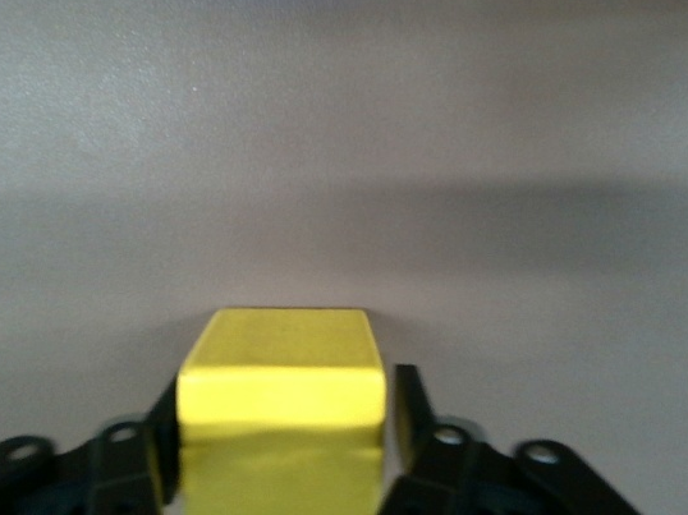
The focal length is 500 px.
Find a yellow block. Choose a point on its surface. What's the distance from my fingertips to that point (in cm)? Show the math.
Where the fingertips would meet: pixel (304, 390), depth ≈ 16.4 cm
Yellow block: pixel (280, 386), depth ≈ 12.0 cm
Forward = object depth − fingertip depth = 12.0 − 16.4 = -4.4 cm
Right of the fingertips ≈ -0.3 cm
Down from the fingertips ≈ -1.7 cm
Total distance = √(forward² + right² + down²) = √((-4.4)² + (-0.3)² + (-1.7)²) = 4.7 cm
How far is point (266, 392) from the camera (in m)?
0.120
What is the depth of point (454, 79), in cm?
15.8
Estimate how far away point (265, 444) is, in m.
0.121
